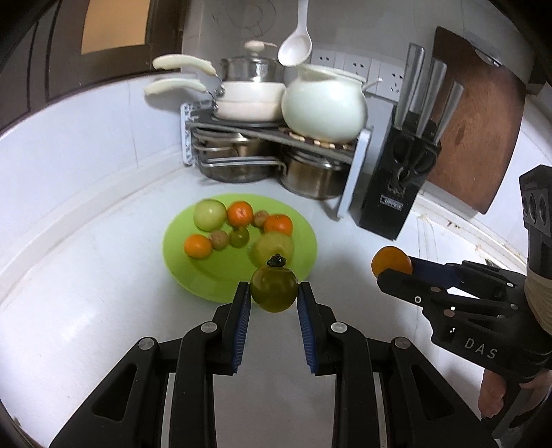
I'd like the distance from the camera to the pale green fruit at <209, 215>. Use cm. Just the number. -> 29.6
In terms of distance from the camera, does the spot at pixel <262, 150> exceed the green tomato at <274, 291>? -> Yes.
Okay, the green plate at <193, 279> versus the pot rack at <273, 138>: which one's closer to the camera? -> green plate
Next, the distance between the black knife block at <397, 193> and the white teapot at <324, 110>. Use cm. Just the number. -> 18.4
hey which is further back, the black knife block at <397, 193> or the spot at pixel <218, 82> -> spot at pixel <218, 82>
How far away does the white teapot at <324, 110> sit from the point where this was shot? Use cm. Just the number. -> 27.9
